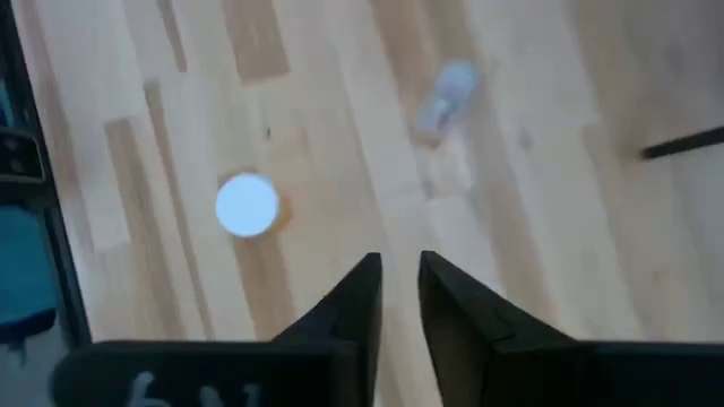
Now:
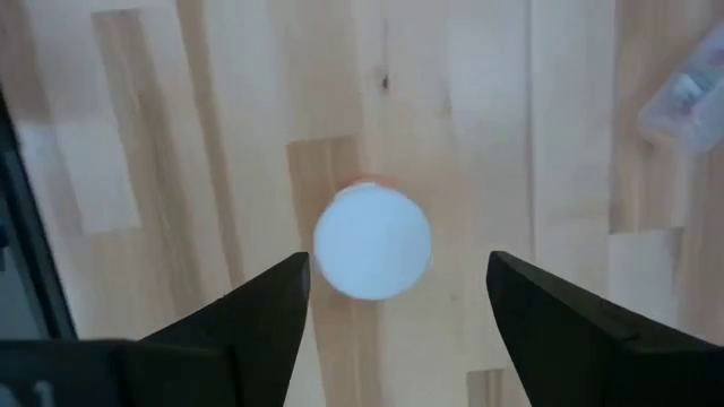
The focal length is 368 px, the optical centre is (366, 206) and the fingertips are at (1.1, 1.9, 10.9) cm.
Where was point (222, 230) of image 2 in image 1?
[182, 240]
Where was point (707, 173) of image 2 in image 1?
[474, 154]
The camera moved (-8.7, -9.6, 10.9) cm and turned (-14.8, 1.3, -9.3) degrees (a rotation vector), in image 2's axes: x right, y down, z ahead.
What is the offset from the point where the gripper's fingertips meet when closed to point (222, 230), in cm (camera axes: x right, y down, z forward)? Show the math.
Match in image 1: (182, 240)
Lens distortion: small
Without the rotation = (182, 240) rotated by (14.8, -1.3, 9.3) degrees = (172, 112)
Shift in y = 112 - 230 = -118 px
Pixels from centre = 112 - 206 = -94 px
Depth = (focal length · move down - pixels from centre · move ahead) / shift = (368 · (-9.6) - (-94) · 10.9) / (-118) = (-3532.8 - (-1024.6)) / (-118) = -2508.2 / (-118) = 21.3 cm
Right of the camera = (x - centre x) · depth / focal length = (222 - 366) · 21.3 / 368 = -8.3 cm
Down from the camera = (y - centre y) · depth / focal length = (230 - 206) · 21.3 / 368 = 1.4 cm
From the fingertips = (right, down, depth) - fingertips = (-8.3, 1.4, 21.3) - (1.1, 1.9, 10.9) = (-9.4, -0.5, 10.4) cm
Would closing now pinch that exact spot? no
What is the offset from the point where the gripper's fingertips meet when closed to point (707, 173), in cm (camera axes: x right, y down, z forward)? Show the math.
Match in image 1: (474, 154)
Lens distortion: small
Without the rotation = (474, 154) rotated by (14.8, -1.3, 9.3) degrees = (487, 72)
Shift in x = 487 - 707 = -220 px
Pixels from centre = 487 - 366 = 121 px
Depth = (focal length · move right - pixels from centre · move ahead) / shift = (368 · (-8.7) - 121 · 10.9) / (-220) = (-3201.6 - 1318.9) / (-220) = -4520.5 / (-220) = 20.5 cm
Right of the camera ≈ 19.3 cm
Down from the camera ≈ -1.9 cm
From the fingertips = (right, down, depth) - fingertips = (19.3, -1.9, 20.5) - (1.1, 1.9, 10.9) = (18.2, -3.8, 9.6) cm
Would closing now pinch that exact spot? no
